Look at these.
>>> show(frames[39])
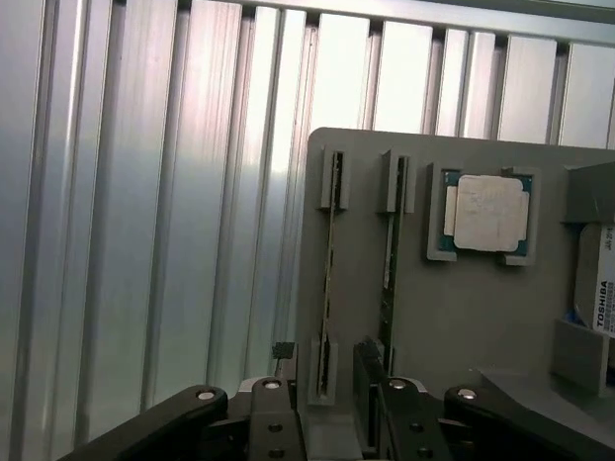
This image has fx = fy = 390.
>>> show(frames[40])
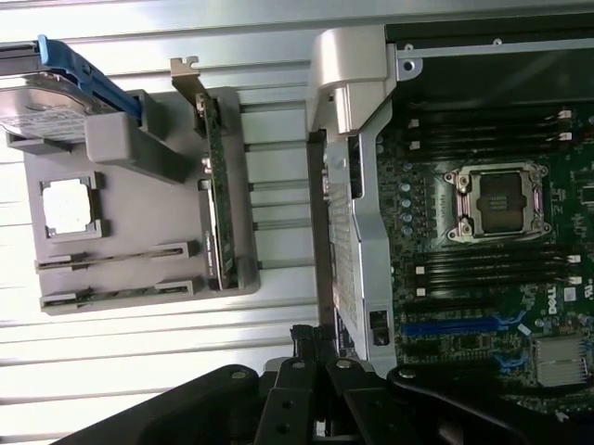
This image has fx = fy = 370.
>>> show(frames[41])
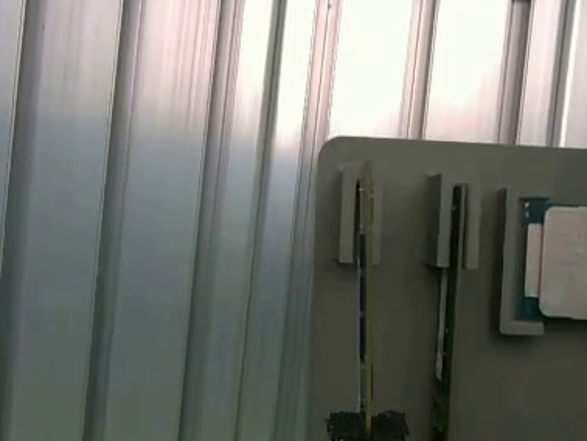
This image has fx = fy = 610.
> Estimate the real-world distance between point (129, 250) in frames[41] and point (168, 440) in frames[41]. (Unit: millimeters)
80 mm.
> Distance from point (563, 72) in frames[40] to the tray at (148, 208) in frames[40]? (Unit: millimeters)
365 mm.
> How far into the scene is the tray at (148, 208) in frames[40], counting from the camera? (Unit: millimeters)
359 mm.
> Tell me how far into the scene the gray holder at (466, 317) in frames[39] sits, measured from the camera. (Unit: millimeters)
237 mm.
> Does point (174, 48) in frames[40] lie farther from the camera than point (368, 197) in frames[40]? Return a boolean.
True
